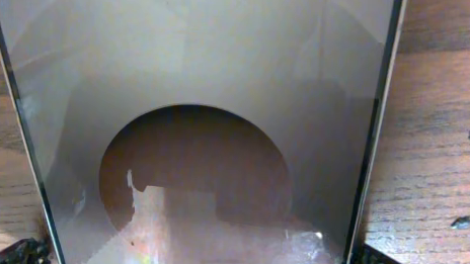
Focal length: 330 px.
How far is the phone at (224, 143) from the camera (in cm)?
8.1
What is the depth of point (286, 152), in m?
0.08
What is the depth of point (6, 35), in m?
0.07
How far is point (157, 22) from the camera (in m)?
0.07
